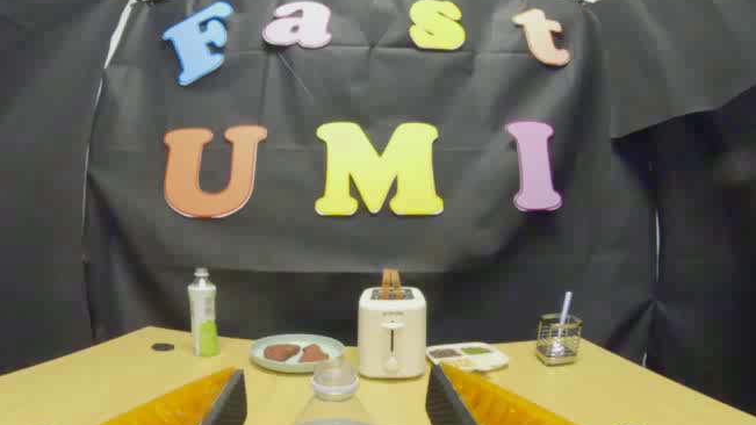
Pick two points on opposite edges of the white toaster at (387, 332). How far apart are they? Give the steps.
Physical size ≈ 11.6 cm
Edge pixels: (359, 332), (425, 332)
Apparent size = 425 - 359 = 66 px
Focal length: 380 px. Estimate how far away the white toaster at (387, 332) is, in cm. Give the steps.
Depth = focal length * physical size / apparent size = 380 * 11.6 / 66 = 66.8 cm
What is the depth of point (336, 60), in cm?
101.1
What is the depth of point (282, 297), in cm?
94.0
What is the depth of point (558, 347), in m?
0.620
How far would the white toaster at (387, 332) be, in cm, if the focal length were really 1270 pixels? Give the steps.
Depth = focal length * physical size / apparent size = 1270 * 11.6 / 66 = 223.2 cm
